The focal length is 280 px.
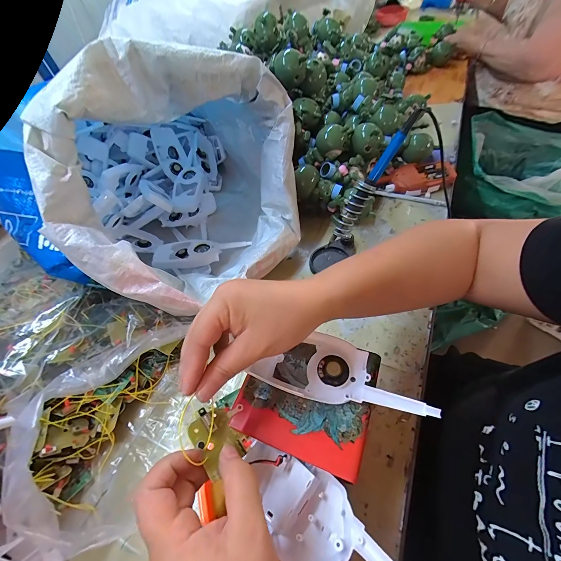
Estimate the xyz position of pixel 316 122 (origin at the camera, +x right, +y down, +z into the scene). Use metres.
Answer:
(0.069, -0.302, 0.531)

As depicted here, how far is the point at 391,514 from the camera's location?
0.264 m

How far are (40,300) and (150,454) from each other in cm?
25.2

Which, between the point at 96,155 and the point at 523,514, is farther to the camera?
the point at 96,155

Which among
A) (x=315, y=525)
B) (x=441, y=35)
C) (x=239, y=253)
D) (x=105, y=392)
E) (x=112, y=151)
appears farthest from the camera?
(x=441, y=35)

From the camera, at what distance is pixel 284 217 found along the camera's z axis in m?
0.446

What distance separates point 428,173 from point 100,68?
20.43 inches

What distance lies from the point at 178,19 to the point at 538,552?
1.123 m

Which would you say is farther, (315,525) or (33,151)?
(33,151)

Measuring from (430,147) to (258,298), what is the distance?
51.3 centimetres

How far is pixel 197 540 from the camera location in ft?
0.510

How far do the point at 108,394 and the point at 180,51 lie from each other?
412mm

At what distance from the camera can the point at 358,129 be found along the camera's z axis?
0.498m

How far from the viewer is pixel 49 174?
0.276 m

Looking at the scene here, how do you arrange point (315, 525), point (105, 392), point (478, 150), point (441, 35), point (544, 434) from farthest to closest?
point (441, 35) > point (478, 150) > point (105, 392) > point (315, 525) > point (544, 434)

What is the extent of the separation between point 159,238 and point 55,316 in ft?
0.782

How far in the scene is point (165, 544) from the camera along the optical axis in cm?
15.2

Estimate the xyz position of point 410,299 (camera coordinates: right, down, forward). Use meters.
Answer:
(0.131, 0.019, 0.280)

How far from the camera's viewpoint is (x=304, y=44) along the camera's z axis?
66.0cm

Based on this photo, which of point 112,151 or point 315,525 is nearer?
point 315,525

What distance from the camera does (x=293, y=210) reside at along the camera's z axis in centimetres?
42.8

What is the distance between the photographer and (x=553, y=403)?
0.665ft

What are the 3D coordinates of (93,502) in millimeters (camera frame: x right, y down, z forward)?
(-200, 237, 297)
